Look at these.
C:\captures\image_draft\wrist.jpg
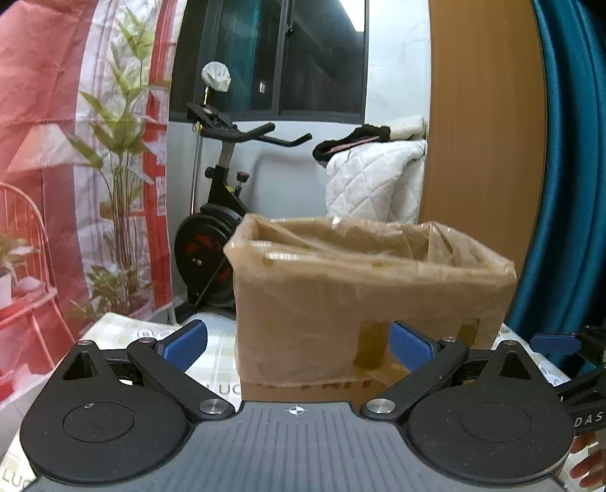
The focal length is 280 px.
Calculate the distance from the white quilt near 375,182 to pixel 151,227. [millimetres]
804 mm
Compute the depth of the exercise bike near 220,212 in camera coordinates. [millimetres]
1218 mm
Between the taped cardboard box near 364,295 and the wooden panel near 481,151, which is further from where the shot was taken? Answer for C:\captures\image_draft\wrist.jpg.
The wooden panel
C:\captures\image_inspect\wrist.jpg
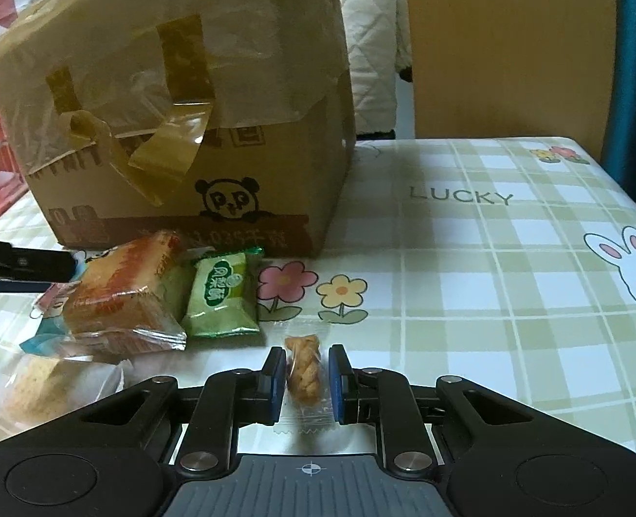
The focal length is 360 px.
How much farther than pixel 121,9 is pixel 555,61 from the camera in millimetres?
224 mm
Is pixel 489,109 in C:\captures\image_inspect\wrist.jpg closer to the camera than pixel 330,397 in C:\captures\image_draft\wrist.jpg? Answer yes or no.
No
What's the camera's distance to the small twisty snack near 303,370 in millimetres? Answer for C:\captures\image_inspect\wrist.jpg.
131 mm
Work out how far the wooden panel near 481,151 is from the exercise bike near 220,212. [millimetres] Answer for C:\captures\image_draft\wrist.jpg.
1038 mm
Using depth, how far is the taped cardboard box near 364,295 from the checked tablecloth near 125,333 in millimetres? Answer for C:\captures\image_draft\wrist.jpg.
439 mm
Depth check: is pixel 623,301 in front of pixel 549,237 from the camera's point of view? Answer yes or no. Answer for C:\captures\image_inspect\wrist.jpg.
Yes
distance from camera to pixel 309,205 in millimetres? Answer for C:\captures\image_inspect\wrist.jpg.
235 mm
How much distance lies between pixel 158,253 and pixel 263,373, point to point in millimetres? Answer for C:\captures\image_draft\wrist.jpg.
933 mm
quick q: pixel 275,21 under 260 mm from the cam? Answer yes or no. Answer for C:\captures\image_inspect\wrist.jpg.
Yes
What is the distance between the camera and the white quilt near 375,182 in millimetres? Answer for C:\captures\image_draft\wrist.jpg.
782 mm
